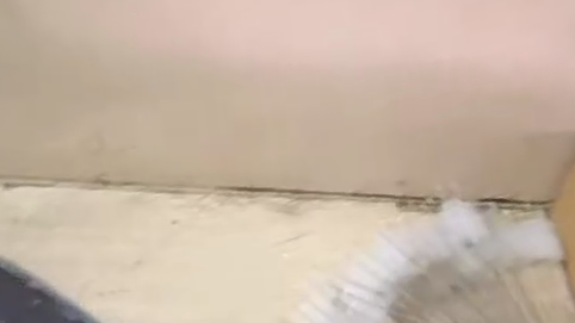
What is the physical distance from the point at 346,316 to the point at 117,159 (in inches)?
10.86

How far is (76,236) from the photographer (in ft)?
2.128

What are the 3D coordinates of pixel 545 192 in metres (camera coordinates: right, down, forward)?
(0.252, 0.031, 0.639)

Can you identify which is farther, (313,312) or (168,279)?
(168,279)

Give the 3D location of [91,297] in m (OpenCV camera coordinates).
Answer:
(-0.172, 0.120, 0.582)

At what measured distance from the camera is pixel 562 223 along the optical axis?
614mm

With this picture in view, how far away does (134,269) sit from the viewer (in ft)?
2.016

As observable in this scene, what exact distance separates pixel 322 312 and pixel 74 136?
0.970 feet

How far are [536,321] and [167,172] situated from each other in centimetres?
37.7

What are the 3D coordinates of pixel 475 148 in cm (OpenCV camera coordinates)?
(17.9, -1.2, 62.7)

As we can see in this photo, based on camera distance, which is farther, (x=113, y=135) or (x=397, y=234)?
(x=113, y=135)

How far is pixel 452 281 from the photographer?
22.50 inches

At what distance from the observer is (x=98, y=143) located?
0.648 metres

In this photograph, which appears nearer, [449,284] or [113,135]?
[449,284]

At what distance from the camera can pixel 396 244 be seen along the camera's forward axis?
0.577 m

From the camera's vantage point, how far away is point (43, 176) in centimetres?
68.7

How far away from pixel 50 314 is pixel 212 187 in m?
0.200

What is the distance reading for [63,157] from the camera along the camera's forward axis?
0.670 m

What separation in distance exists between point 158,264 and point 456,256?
0.275 metres

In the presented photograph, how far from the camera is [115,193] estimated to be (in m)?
0.685

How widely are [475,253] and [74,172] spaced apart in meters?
0.403
